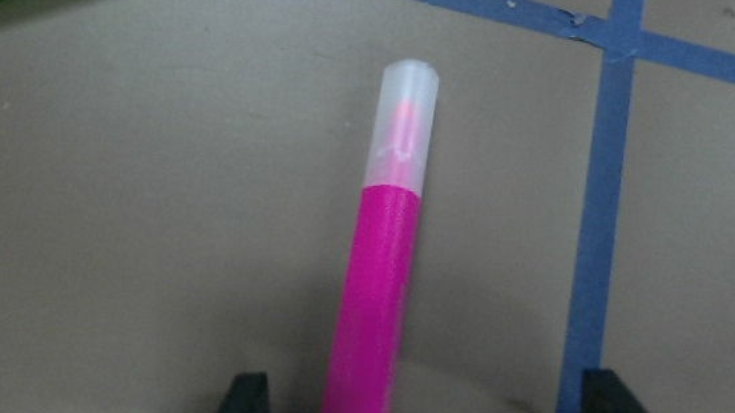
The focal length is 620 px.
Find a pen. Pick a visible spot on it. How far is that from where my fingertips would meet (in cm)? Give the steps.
Where the fingertips would meet: at (422, 396), depth: about 16.0 cm
Pen: at (362, 372), depth: about 14.4 cm
Ahead = object depth - fingertip depth = 14.4 - 16.0 = -1.6 cm
Right of the fingertips: about -1.5 cm
Down from the fingertips: about -1.2 cm
Distance = sqrt(ahead^2 + right^2 + down^2) = sqrt((-1.6)^2 + (-1.5)^2 + (-1.2)^2) = 2.5 cm
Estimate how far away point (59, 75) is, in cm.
16.9
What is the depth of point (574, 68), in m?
0.184
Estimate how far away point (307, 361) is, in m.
0.154
